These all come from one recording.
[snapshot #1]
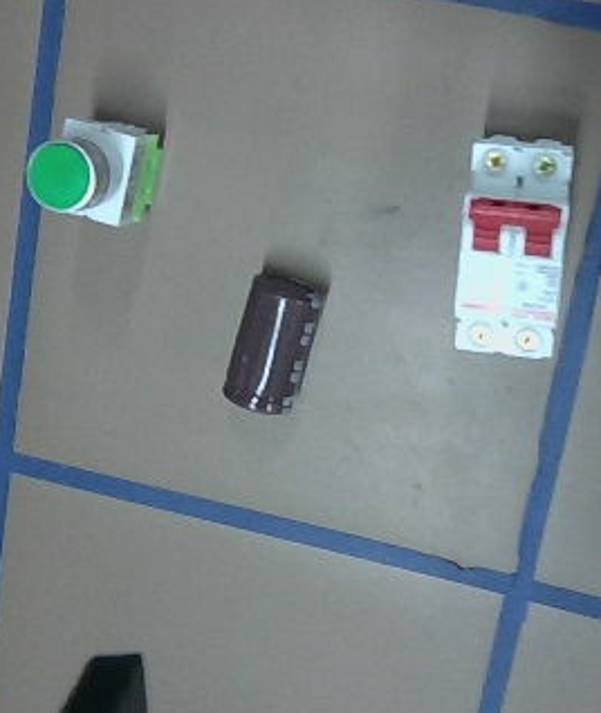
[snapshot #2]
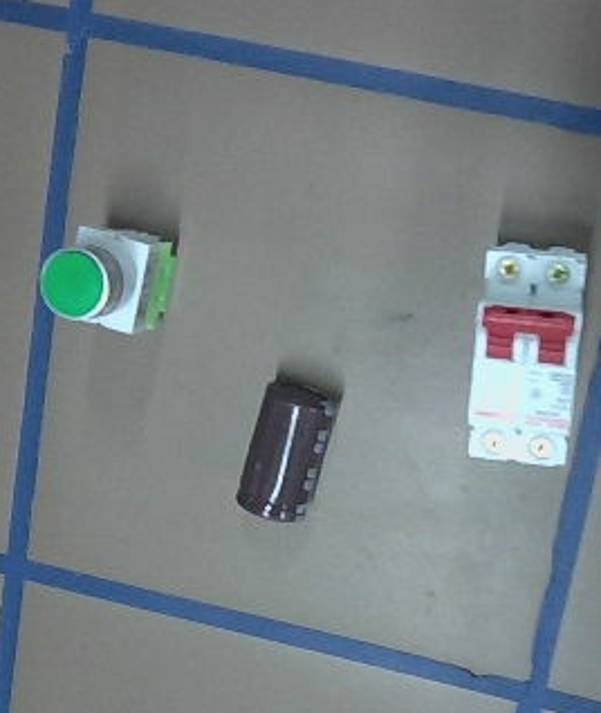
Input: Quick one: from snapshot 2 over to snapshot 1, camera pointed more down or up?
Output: down
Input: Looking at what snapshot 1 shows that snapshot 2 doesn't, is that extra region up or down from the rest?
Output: down
